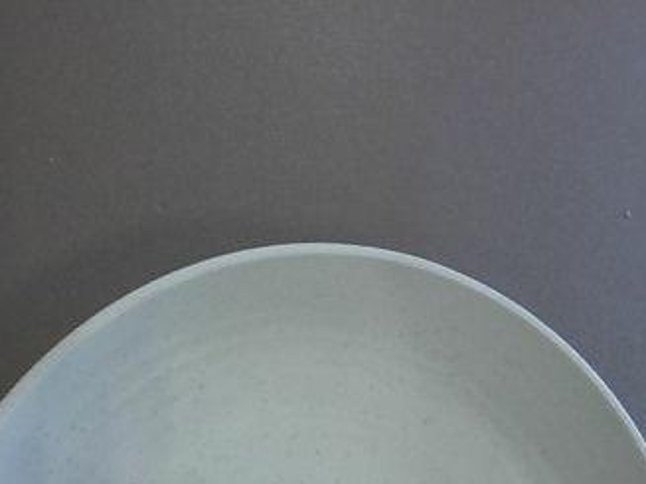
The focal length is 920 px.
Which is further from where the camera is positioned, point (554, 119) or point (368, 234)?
point (554, 119)

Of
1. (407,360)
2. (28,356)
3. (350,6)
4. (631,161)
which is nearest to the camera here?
(28,356)

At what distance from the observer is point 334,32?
0.282 meters

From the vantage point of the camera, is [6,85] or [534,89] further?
[534,89]

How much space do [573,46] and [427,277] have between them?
4.58 inches

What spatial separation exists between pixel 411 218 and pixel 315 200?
1.20 inches

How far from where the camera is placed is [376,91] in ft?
0.924

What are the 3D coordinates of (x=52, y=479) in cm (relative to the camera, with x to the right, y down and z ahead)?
(-6.4, 5.6, 21.1)

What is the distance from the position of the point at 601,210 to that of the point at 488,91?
0.053 meters

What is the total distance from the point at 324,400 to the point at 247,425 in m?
0.022

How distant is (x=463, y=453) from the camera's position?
0.252 m

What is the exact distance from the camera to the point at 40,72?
0.247m

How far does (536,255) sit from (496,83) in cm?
5.6

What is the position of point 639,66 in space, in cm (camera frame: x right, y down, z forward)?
(10.7, -5.9, 32.1)

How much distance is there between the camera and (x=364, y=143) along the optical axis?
10.83 inches

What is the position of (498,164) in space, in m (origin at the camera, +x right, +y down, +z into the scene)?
(0.054, -0.024, 0.290)

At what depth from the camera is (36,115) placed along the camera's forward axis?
243 mm

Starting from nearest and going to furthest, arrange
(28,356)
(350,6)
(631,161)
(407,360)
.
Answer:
(28,356), (407,360), (350,6), (631,161)

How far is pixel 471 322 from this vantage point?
0.248m

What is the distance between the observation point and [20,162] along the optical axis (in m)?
0.238

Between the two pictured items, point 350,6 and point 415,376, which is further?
point 350,6

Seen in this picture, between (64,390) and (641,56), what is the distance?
0.225m

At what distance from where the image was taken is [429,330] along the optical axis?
0.248 m
